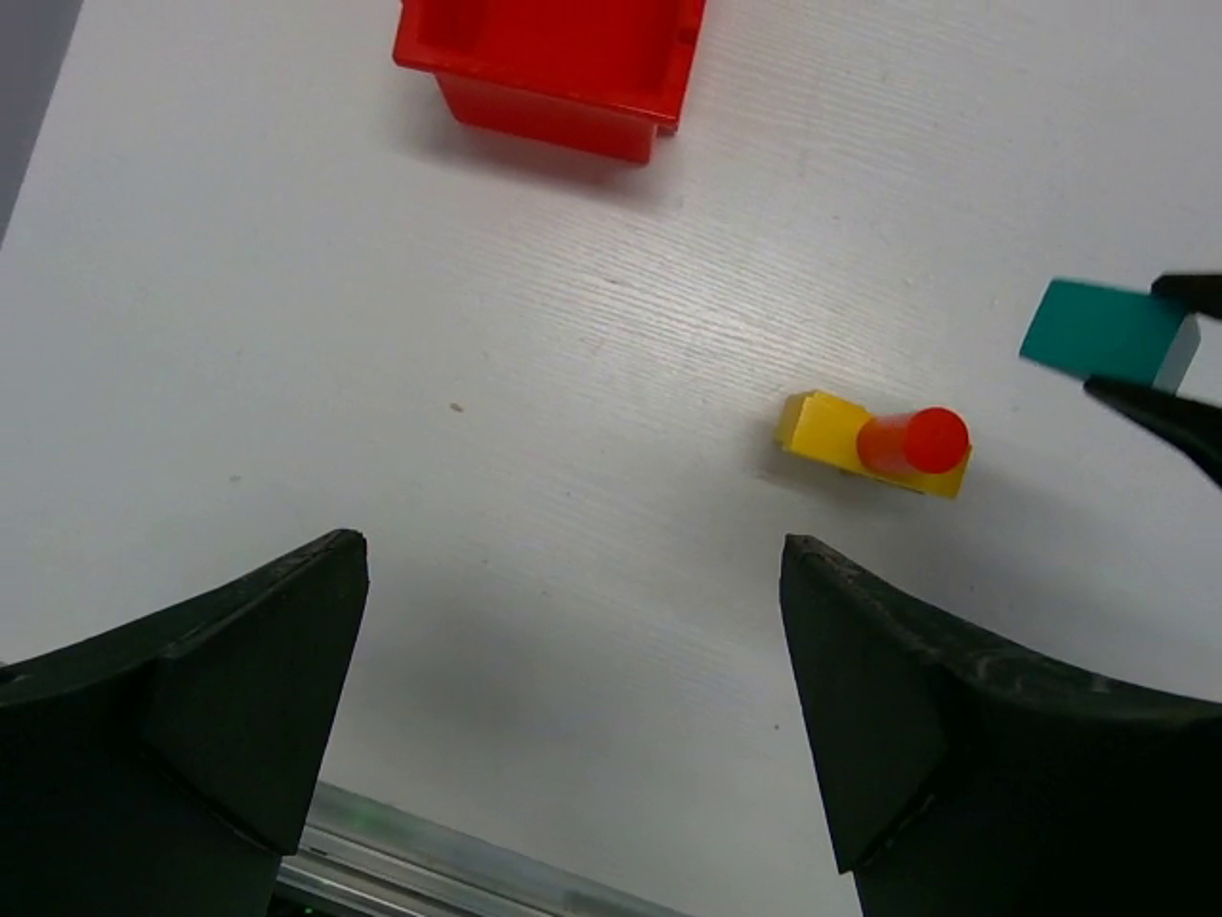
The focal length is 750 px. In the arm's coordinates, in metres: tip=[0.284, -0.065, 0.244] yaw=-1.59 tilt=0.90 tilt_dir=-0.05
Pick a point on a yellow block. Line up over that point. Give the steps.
Yellow block: at (825, 425)
Where the gripper would land: (572, 506)
Error right in the image ≈ 0.107 m
Error up in the image ≈ 0.038 m
Image right, in the arm's axes = (cos(yaw), sin(yaw)) = (cos(-1.59), sin(-1.59)) = (-0.019, -1.000)
Image up, in the arm's axes = (-sin(yaw), cos(yaw)) = (1.000, -0.019)
Move = error right × image right + error up × image up = 0.107 × (-0.019, -1.000) + 0.038 × (1.000, -0.019) = (0.036, -0.108) m
New position = tip + move = (0.284, -0.065) + (0.036, -0.108) = (0.320, -0.173) m
Distance to move = √(0.036² + (-0.108)²) = 0.114 m
Lined up before the move (within 0.02 m)? 0.114 ≥ 0.02, so no
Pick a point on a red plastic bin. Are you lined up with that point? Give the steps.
Red plastic bin: at (554, 58)
Where the gripper would land: (572, 506)
Error right in the image ≈ -0.010 m
Error up in the image ≈ 0.226 m
Image right, in the arm's axes = (cos(yaw), sin(yaw)) = (cos(-1.59), sin(-1.59)) = (-0.019, -1.000)
Image up, in the arm's axes = (-sin(yaw), cos(yaw)) = (1.000, -0.019)
Move = error right × image right + error up × image up = -0.010 × (-0.019, -1.000) + 0.226 × (1.000, -0.019) = (0.226, 0.006) m
New position = tip + move = (0.284, -0.065) + (0.226, 0.006) = (0.510, -0.059) m
Distance to move = √(0.226² + 0.006²) = 0.226 m
Lined up (within 0.02 m)? 0.226 ≥ 0.02, so no
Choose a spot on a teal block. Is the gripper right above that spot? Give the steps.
Teal block: at (1104, 331)
Where the gripper would land: (572, 506)
Error right in the image ≈ 0.149 m
Error up in the image ≈ 0.056 m
Image right, in the arm's axes = (cos(yaw), sin(yaw)) = (cos(-1.59), sin(-1.59)) = (-0.019, -1.000)
Image up, in the arm's axes = (-sin(yaw), cos(yaw)) = (1.000, -0.019)
Move = error right × image right + error up × image up = 0.149 × (-0.019, -1.000) + 0.056 × (1.000, -0.019) = (0.053, -0.150) m
New position = tip + move = (0.284, -0.065) + (0.053, -0.150) = (0.337, -0.215) m
Distance to move = √(0.053² + (-0.150)²) = 0.159 m
Lined up (within 0.02 m)? 0.159 ≥ 0.02, so no
